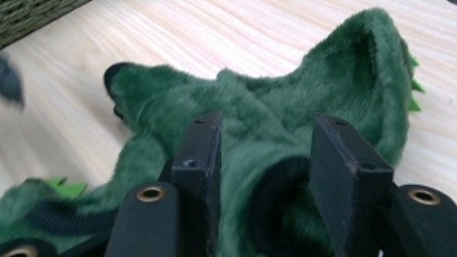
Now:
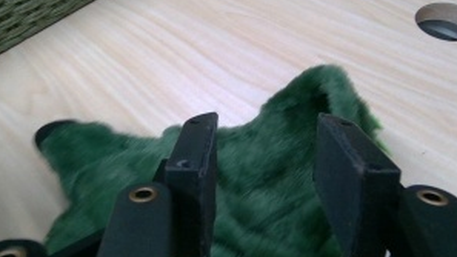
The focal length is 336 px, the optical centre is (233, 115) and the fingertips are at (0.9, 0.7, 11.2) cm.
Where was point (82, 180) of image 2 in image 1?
[150, 107]
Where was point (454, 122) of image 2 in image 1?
out of view
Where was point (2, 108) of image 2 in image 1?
[58, 65]
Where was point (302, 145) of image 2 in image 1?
[341, 89]
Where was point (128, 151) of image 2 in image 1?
[190, 85]
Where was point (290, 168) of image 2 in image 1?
[330, 110]
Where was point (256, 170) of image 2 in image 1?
[300, 109]
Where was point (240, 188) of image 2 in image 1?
[286, 124]
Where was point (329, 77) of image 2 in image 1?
[372, 17]
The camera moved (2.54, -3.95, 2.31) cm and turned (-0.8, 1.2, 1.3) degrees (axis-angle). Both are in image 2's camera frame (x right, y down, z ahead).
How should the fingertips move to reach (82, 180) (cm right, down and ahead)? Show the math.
In image 1: (150, 107)
Lens distortion: small
With the camera's turn undone = (150, 107) rotated by (0.8, -1.2, -1.3) degrees = (142, 104)
Disparity in y = 104 − 180 = -76 px
Pixels from centre = 104 − 115 = -11 px
Depth = (focal length × move down − pixels from centre × move ahead) / disparity = (336 × (-3.95) − (-11) × 2.31) / (-76) = (-1327.2 − (-25.41)) / (-76) = -1301.79 / (-76) = 17.1 cm
Right of the camera = (x − centre x) × depth / focal length = (82 − 233) × 17.1 / 336 = -7.7 cm
Down from the camera = (y − centre y) × depth / focal length = (180 − 115) × 17.1 / 336 = 3.3 cm
Offset = (right, down, depth) − fingertips = (-7.7, 3.3, 17.1) − (0.9, 0.7, 11.2) = (-8.6, 2.6, 5.9) cm
Between the fingers? no
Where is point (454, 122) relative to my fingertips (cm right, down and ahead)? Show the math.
In image 1: out of view, so can't triangulate
Depth by eye ≈ 21.5 cm
Right of the camera ≈ 14.3 cm
Down from the camera ≈ 0.5 cm
Offset = (right, down, depth) − fingertips = (14.3, 0.5, 21.5) − (0.9, 0.7, 11.2) = (13.4, -0.2, 10.3) cm
Between the fingers? no
